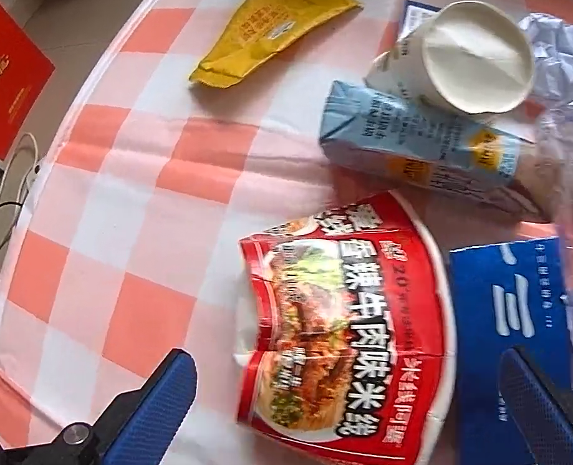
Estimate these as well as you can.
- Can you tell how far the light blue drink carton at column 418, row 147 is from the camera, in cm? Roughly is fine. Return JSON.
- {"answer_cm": 16}
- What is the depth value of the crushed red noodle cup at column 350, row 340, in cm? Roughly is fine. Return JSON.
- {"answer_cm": 14}
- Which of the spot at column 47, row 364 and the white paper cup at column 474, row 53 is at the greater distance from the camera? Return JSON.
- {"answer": "spot at column 47, row 364"}
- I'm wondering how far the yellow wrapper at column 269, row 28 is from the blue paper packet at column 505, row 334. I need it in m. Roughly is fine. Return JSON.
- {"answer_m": 0.25}
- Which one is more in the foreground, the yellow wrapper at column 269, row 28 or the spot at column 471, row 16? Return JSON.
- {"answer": "spot at column 471, row 16"}
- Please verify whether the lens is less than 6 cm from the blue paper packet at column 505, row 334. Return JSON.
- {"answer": false}
